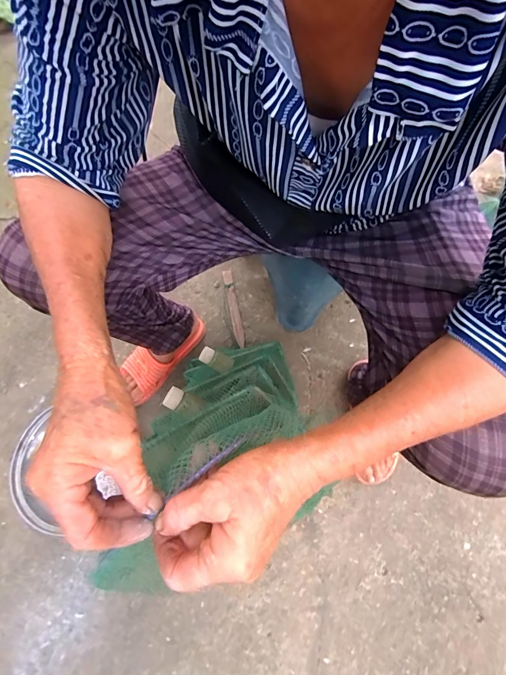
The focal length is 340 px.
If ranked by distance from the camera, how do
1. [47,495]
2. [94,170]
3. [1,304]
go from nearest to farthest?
[47,495]
[94,170]
[1,304]

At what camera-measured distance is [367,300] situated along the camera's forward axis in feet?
1.224

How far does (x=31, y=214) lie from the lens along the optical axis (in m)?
0.269

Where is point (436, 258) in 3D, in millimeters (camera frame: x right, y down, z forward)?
(182, -78, 333)

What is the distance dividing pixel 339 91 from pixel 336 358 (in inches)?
21.31

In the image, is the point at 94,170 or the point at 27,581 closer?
the point at 94,170

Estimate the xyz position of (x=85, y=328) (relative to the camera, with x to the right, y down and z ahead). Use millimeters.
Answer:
(-119, -6, 239)

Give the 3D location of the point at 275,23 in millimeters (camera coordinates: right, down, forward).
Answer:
(12, -163, 175)

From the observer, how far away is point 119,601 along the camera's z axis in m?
0.598

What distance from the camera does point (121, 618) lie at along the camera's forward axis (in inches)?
23.28

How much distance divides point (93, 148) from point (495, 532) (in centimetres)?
82.8

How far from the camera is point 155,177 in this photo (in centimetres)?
37.9

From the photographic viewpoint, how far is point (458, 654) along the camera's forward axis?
55.7 cm

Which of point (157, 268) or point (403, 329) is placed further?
point (157, 268)

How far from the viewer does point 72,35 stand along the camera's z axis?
20.5 centimetres

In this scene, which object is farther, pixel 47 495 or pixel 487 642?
pixel 487 642

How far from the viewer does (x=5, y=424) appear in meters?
0.693

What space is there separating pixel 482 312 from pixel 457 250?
0.358ft

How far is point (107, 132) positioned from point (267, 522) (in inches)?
12.68

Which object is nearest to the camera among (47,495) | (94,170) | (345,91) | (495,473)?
(47,495)

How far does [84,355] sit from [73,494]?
3.41 inches

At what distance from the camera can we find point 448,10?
138 millimetres

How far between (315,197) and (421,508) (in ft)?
1.958
